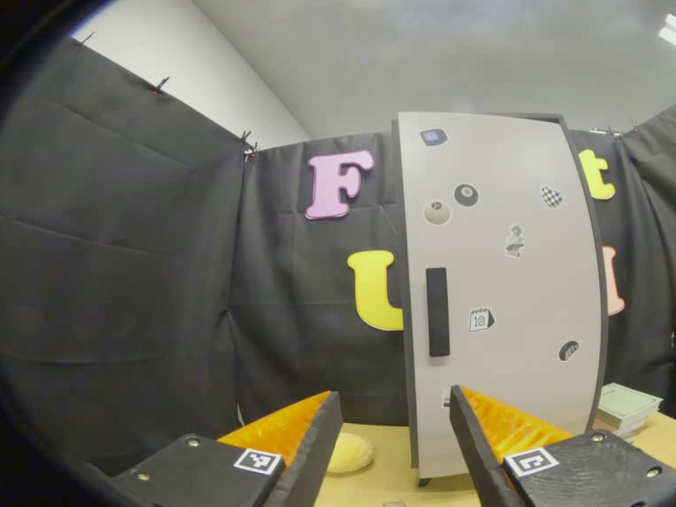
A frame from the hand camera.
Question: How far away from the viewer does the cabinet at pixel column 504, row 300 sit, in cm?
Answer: 42.6

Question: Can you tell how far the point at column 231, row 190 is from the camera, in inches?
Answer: 51.0

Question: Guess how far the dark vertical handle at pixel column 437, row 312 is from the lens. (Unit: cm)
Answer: 46.0

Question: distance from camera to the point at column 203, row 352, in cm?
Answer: 95.3

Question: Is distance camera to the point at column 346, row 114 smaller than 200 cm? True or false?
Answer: False

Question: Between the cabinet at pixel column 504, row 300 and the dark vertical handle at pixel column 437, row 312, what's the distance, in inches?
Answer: 4.8

